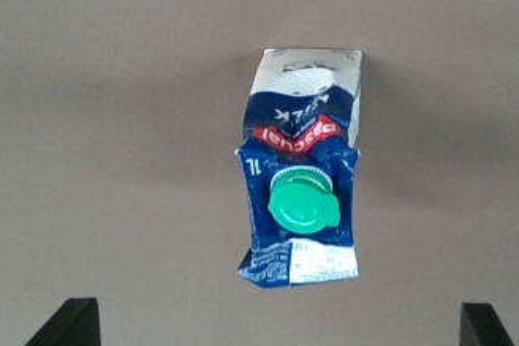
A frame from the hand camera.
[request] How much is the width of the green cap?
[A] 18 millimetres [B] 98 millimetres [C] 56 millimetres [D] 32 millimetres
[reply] [D]
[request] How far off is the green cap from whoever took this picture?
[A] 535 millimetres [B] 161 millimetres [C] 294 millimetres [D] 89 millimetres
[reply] [C]
